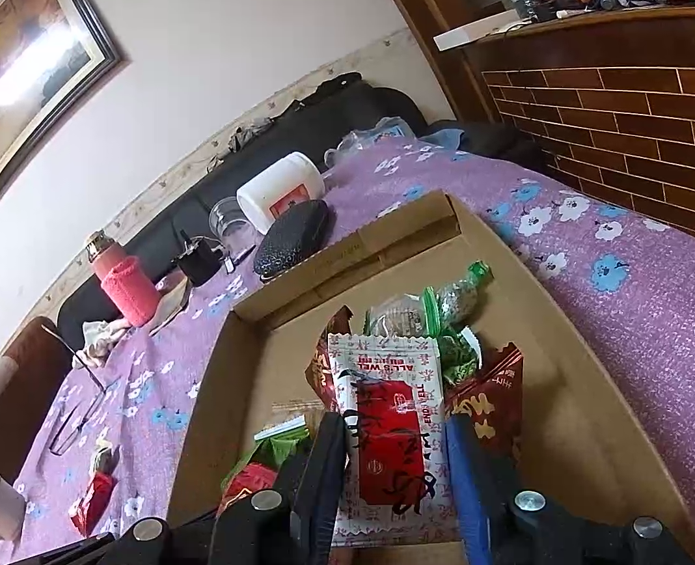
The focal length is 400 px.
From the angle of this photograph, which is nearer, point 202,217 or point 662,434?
point 662,434

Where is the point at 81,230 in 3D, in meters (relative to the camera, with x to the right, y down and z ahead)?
(-1.293, -0.280, 1.612)

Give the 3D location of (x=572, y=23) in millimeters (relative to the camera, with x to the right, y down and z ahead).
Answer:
(447, -566, 613)

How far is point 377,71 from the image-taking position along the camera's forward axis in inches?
64.43

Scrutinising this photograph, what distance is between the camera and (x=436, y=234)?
306 millimetres

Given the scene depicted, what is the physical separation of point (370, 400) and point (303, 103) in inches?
65.01

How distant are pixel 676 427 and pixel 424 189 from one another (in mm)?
318

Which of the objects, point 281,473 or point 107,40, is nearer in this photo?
point 281,473

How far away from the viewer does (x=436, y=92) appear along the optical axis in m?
1.696

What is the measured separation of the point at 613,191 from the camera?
0.816 metres

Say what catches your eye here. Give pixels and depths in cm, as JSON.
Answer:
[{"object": "loose red snack", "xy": [95, 496], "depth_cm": 27.5}, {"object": "red panel", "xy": [391, 437], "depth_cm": 11.1}]

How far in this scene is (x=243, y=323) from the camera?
33.6 centimetres

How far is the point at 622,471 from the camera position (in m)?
0.101

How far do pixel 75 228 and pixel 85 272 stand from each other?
0.226 meters

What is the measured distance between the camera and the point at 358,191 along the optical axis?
19.94 inches

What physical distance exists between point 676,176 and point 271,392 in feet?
2.776

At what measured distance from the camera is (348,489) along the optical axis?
0.338 ft

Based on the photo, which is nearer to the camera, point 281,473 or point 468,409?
point 281,473
